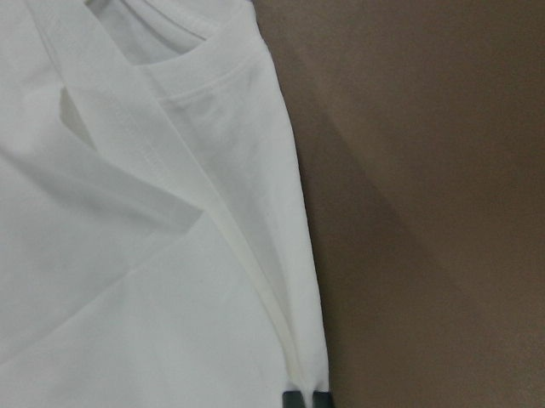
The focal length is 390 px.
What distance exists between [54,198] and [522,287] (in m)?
0.252

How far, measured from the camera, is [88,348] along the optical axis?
22.3 cm

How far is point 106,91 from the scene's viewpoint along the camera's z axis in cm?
21.8

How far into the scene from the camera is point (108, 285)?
0.730 ft

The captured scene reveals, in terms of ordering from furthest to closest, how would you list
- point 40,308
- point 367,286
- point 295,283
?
1. point 40,308
2. point 367,286
3. point 295,283

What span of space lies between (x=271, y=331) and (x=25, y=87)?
19.8cm

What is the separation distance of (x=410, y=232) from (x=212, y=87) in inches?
5.04

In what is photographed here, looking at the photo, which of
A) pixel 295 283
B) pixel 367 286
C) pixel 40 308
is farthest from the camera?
pixel 40 308

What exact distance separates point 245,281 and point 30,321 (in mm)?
136

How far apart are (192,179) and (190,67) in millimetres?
61

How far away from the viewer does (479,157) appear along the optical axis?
7.62 inches

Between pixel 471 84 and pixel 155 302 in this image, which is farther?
pixel 155 302

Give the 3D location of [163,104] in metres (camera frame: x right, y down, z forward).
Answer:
(-0.060, -0.054, 0.214)

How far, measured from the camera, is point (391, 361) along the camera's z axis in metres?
0.201

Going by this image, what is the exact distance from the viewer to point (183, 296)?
8.15 inches

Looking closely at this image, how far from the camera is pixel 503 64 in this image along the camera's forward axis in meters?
0.192

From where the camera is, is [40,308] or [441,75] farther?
[40,308]

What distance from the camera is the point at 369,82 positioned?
202mm

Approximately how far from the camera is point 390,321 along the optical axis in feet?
0.658

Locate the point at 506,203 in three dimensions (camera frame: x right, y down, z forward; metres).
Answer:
(0.113, 0.000, 0.192)

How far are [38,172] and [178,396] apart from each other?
146 millimetres

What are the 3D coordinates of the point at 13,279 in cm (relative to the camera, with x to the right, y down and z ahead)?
(-15.3, 4.5, 23.0)
